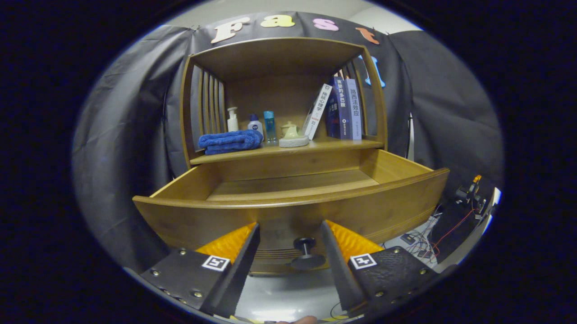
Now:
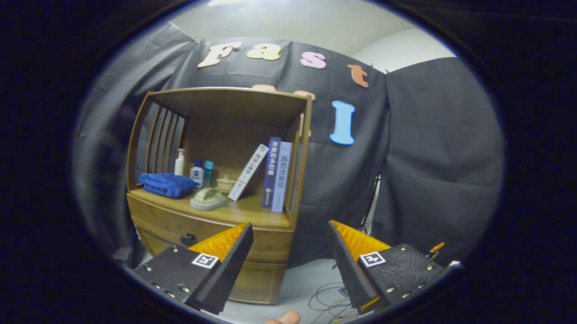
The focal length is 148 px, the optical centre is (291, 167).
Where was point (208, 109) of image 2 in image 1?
[260, 62]
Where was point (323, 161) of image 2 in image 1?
[366, 103]
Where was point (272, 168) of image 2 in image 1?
[343, 101]
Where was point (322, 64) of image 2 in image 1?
[335, 27]
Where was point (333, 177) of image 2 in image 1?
hidden
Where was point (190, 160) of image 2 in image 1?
[240, 119]
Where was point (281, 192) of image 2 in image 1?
[358, 119]
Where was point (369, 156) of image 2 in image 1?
[399, 98]
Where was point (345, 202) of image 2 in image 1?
[390, 140]
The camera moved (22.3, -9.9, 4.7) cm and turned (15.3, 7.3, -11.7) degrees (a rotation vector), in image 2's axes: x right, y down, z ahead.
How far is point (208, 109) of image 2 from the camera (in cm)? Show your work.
In image 1: (260, 62)
Lens distortion: too large to triangulate
Estimated depth ≈ 46.2 cm
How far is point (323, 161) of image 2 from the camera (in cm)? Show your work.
In image 1: (366, 103)
Lens distortion: too large to triangulate
Estimated depth ≈ 78.2 cm
